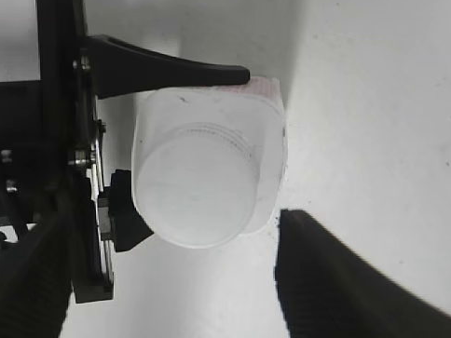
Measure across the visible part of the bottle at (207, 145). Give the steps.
True size ≈ 5.7 cm
Opposite edges: (204, 87), (213, 245)
Size in the image = √((213 - 204)² + (245 - 87)²) = 158 px
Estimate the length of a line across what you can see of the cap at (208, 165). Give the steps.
True size ≈ 5.8 cm
Opposite edges: (205, 88), (212, 247)
Size in the image = √((212 - 205)² + (247 - 88)²) = 159 px
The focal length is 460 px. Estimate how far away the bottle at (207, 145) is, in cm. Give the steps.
Distance from the camera = focal length × true size / size in the image = 460 × 5.7 / 158 = 16.6 cm
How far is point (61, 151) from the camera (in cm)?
17.8
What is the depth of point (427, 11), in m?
0.229
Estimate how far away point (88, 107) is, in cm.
19.3
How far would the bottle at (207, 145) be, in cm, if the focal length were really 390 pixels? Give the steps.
Distance from the camera = focal length × true size / size in the image = 390 × 5.7 / 158 = 14.1 cm
